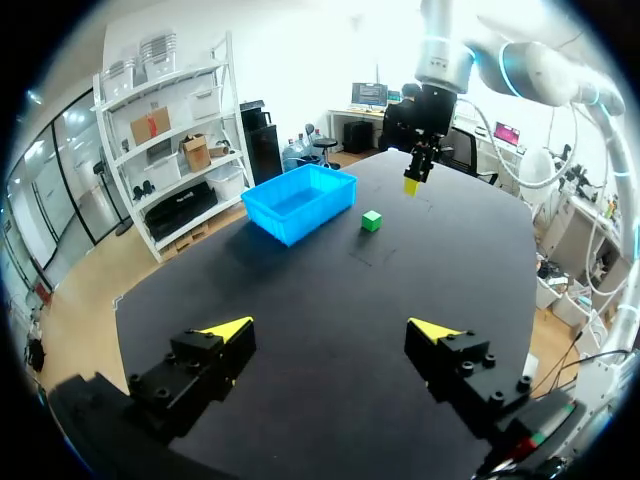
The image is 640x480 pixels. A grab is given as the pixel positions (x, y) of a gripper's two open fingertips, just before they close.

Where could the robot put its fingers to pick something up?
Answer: [[359, 220], [380, 229]]

